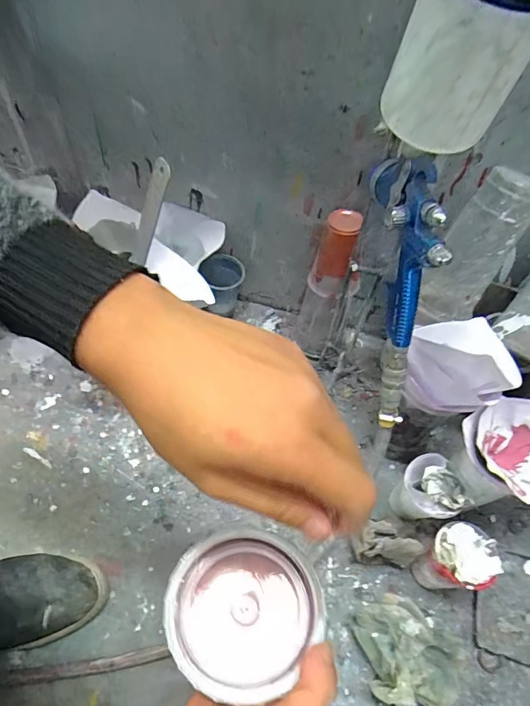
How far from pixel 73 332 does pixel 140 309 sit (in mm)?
30

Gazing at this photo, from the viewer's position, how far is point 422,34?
0.32 metres

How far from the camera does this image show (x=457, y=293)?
54.0cm

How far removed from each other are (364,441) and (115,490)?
368 mm

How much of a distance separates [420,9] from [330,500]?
32.7 cm

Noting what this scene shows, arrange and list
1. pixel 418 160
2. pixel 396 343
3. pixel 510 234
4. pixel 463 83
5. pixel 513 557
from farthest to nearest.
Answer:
pixel 513 557
pixel 510 234
pixel 396 343
pixel 418 160
pixel 463 83

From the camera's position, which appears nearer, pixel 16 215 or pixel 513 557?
pixel 16 215

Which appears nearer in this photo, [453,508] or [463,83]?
[463,83]

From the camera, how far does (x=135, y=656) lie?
443 mm

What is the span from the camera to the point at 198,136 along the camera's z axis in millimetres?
594

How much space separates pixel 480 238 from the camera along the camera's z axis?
0.50m

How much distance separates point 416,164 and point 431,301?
20.7 cm

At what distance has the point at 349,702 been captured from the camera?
1.448 feet

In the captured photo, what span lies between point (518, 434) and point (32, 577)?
23.39 inches

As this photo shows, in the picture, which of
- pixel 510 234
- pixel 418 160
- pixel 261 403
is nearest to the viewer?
pixel 261 403

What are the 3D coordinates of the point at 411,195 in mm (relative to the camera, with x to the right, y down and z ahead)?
(132, -137, 411)

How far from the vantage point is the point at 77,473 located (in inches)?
22.49

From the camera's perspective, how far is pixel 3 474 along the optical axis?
1.840ft

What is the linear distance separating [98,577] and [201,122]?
22.94 inches

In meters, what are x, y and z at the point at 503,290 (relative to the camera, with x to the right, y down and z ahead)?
(0.332, -0.080, 0.618)

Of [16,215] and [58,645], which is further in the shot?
[58,645]

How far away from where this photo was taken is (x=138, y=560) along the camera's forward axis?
51.4cm

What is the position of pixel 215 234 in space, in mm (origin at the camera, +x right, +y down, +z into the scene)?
(-76, -170, 664)
